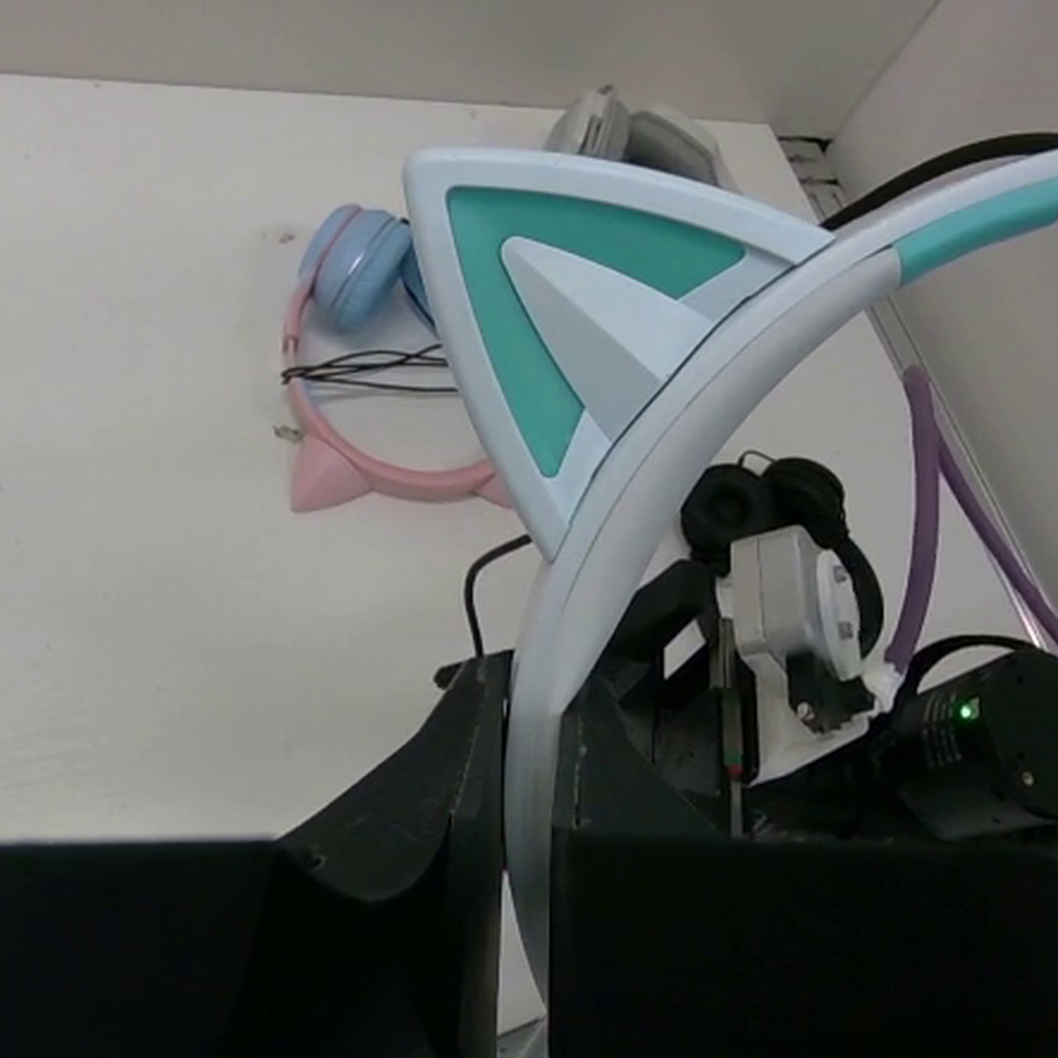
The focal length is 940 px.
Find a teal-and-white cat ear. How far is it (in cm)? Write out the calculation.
Pixel: (581, 275)
Edges: (413, 158), (667, 379)
Apparent span = √((667 - 413)² + (379 - 158)²) = 337 px
True span ≈ 4.2 cm
Depth = focal length · true span / apparent span = 940 · 4.2 / 337 = 11.7 cm
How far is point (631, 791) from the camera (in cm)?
9.1
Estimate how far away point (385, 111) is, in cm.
76.2
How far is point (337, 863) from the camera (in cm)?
7.2
